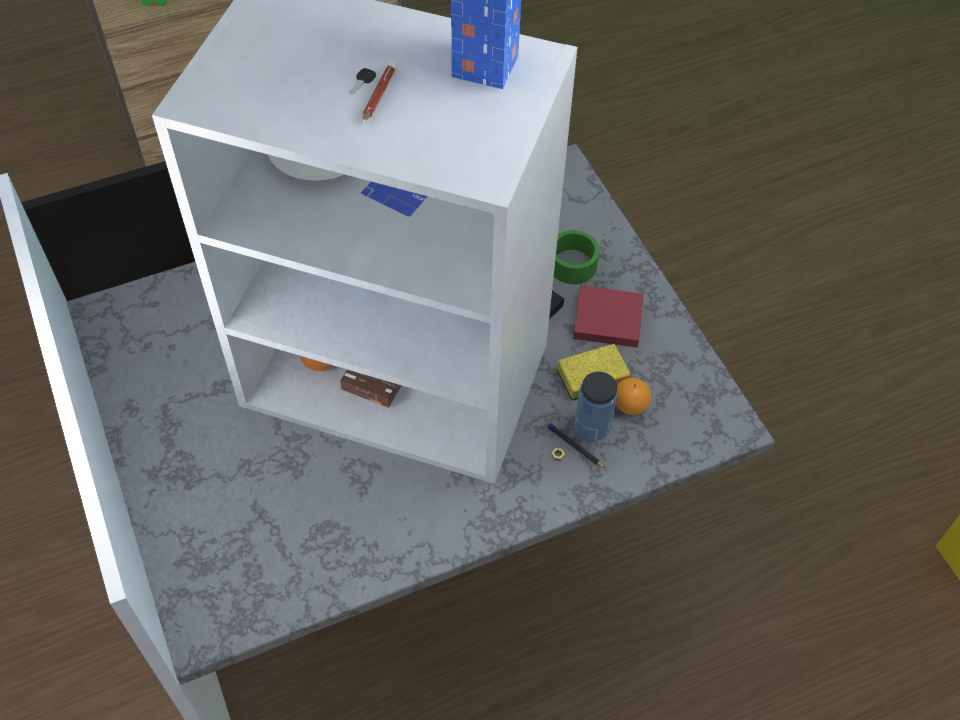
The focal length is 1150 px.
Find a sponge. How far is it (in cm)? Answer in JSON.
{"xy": [589, 363], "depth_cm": 203.6}
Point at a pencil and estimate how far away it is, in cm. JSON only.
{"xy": [575, 445], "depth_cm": 196.6}
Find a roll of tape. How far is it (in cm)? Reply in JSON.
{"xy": [580, 245], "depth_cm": 220.8}
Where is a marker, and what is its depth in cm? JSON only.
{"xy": [379, 90], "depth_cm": 146.3}
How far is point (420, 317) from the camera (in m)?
1.830
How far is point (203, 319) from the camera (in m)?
2.119
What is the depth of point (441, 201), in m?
1.671
